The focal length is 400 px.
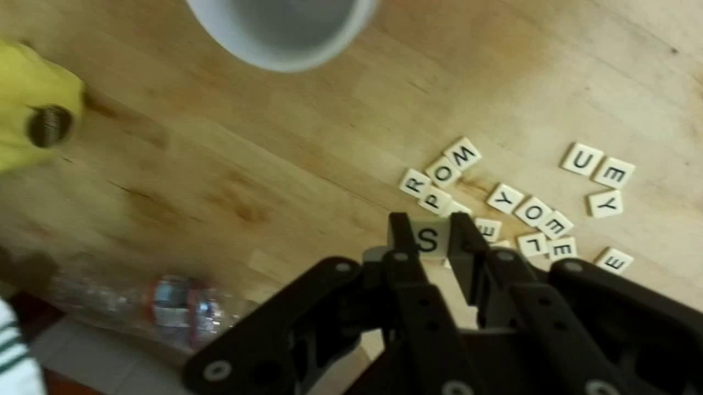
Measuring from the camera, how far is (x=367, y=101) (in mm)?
279

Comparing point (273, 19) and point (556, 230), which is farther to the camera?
point (556, 230)

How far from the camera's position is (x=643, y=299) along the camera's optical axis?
0.10 metres

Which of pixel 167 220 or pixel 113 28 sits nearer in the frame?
pixel 113 28

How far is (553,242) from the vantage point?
0.30m

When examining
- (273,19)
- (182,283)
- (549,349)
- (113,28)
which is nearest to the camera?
(549,349)

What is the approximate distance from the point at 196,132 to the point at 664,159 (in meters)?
0.33

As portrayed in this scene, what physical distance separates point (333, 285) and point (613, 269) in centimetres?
27.8

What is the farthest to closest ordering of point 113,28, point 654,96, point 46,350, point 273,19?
point 46,350, point 113,28, point 654,96, point 273,19

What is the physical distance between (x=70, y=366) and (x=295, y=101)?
16.84 inches

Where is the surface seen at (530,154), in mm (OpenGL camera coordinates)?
(121, 30, -275)

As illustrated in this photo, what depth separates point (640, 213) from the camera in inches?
11.08

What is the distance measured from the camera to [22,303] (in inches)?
17.41

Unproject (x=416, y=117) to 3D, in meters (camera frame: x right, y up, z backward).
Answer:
(0.043, 0.057, -0.277)

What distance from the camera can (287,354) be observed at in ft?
0.29

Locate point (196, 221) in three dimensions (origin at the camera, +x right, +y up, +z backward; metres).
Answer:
(-0.139, -0.020, -0.357)

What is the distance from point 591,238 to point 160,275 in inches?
15.06

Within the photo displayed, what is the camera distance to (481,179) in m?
0.29

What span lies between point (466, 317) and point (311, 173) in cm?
18.5

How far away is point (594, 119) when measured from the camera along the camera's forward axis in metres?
0.26

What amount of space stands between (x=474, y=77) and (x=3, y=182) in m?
0.43

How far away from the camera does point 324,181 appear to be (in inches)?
12.36
